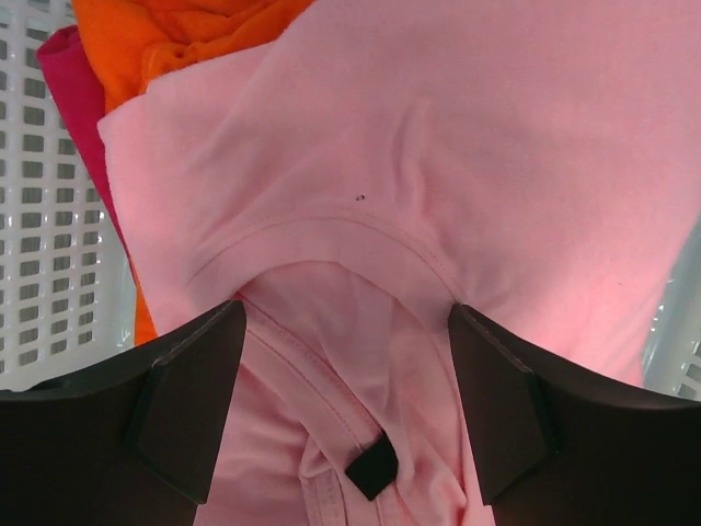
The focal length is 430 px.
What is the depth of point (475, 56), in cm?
12.4
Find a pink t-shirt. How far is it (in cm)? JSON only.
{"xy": [493, 163], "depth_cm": 13.2}
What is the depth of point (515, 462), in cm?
9.1
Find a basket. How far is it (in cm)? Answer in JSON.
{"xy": [44, 219], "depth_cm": 17.7}
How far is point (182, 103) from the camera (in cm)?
14.2
